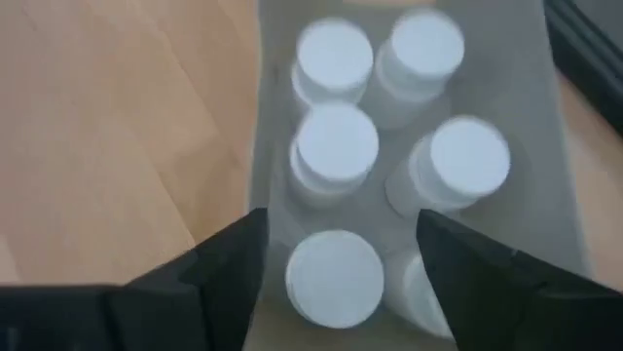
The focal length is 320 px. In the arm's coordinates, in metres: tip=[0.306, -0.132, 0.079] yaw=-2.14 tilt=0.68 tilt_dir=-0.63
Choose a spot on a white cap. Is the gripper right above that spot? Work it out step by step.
White cap: pixel (334, 271)
Going straight down, the gripper lands at: (333, 237)
Offset right in the image: about 0.000 m
Offset up in the image: about -0.013 m
Image right, in the arm's axes = (cos(yaw), sin(yaw)) = (cos(-2.14), sin(-2.14)) = (-0.539, -0.842)
Image up, in the arm's axes = (-sin(yaw), cos(yaw)) = (0.842, -0.539)
Move = offset right * image right + offset up * image up = 0.000 * (-0.539, -0.842) + (-0.013) * (0.842, -0.539) = (-0.011, 0.007) m
New position = tip + move = (0.306, -0.132) + (-0.011, 0.007) = (0.295, -0.125) m
Length of the move = sqrt((-0.011)^2 + 0.007^2) = 0.013 m
Lined up (within 0.02 m)? 0.013 < 0.02, so yes
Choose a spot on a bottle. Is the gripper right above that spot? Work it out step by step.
Bottle: pixel (421, 54)
Going straight down, the gripper lands at: (333, 237)
Offset right in the image: about 0.046 m
Offset up in the image: about 0.090 m
Image right, in the arm's axes = (cos(yaw), sin(yaw)) = (cos(-2.14), sin(-2.14)) = (-0.539, -0.842)
Image up, in the arm's axes = (-sin(yaw), cos(yaw)) = (0.842, -0.539)
Move = offset right * image right + offset up * image up = 0.046 * (-0.539, -0.842) + 0.090 * (0.842, -0.539) = (0.051, -0.087) m
New position = tip + move = (0.306, -0.132) + (0.051, -0.087) = (0.357, -0.219) m
Length of the move = sqrt(0.051^2 + (-0.087)^2) = 0.101 m
Lined up (within 0.02 m)? 0.101 >= 0.02, so no
